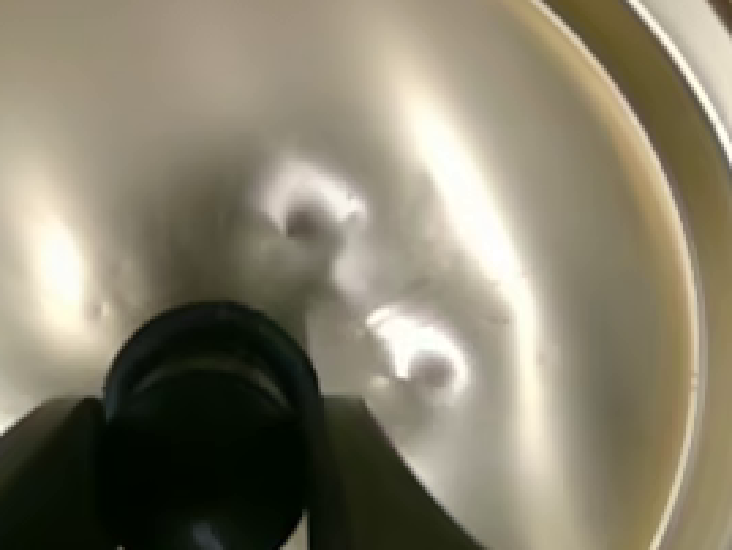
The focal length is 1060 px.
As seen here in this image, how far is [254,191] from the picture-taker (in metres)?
0.151

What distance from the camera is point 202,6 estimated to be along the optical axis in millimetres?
145

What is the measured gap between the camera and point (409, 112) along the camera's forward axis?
149mm

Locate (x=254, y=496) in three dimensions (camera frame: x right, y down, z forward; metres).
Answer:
(-0.012, 0.024, 0.120)

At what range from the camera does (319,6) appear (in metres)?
0.146

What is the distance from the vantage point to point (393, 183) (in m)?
0.151

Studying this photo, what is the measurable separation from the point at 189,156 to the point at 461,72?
0.040m

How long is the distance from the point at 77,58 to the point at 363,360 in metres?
0.059

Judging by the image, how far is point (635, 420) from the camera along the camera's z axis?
15.5 centimetres

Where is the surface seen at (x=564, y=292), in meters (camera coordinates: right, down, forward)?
(0.028, 0.002, 0.153)

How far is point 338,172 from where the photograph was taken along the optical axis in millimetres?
151

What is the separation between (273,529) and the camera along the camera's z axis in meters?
0.121

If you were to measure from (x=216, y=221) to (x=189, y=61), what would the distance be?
0.023 m

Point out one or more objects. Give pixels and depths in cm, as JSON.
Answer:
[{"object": "lid", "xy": [248, 112], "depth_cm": 14.9}, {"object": "black knob", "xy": [205, 431], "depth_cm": 11.9}]

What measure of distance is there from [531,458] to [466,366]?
0.016 meters
